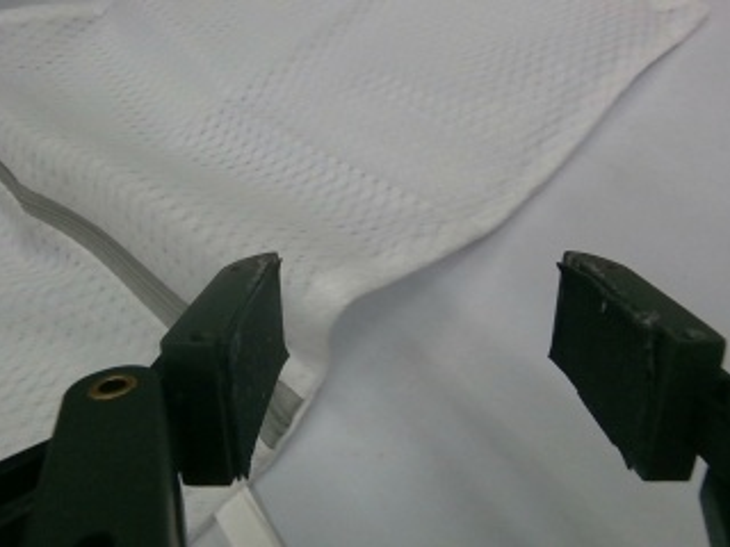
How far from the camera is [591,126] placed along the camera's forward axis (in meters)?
0.20

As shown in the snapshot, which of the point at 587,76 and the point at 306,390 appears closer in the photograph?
the point at 306,390

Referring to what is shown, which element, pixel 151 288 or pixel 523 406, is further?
pixel 151 288

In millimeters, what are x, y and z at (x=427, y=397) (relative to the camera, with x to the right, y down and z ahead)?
(20, 39, 153)

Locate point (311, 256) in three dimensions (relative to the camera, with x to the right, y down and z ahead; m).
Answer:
(-0.015, -0.005, 0.146)

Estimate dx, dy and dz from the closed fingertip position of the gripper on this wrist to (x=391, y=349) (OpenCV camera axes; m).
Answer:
(-0.006, 0.017, 0.051)

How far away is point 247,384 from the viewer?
83 mm

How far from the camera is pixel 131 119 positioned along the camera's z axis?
25.0 cm

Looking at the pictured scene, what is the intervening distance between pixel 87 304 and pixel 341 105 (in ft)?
0.44

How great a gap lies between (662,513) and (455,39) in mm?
218

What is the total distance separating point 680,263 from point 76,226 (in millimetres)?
236

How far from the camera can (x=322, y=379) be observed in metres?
0.16

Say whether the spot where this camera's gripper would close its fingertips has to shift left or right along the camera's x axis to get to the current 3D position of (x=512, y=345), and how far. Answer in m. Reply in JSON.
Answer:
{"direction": "right", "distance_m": 0.033}

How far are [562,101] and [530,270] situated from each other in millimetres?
87

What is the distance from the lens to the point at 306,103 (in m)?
0.23

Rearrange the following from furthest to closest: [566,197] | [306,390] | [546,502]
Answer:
1. [566,197]
2. [306,390]
3. [546,502]

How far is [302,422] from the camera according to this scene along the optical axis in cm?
15.4

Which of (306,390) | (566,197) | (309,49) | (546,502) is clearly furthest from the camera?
(309,49)

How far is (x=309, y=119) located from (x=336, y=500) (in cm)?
16.2

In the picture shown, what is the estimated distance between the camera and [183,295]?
0.599ft

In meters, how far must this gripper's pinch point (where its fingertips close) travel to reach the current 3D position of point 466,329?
0.06

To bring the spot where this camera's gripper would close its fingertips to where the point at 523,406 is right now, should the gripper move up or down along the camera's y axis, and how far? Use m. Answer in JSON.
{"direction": "down", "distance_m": 0.032}

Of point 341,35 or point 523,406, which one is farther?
point 341,35

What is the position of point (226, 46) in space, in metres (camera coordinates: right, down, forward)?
(-0.074, -0.122, 0.270)

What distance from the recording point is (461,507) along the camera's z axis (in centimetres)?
13.6

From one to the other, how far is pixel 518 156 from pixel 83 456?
0.600ft

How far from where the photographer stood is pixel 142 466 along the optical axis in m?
0.06
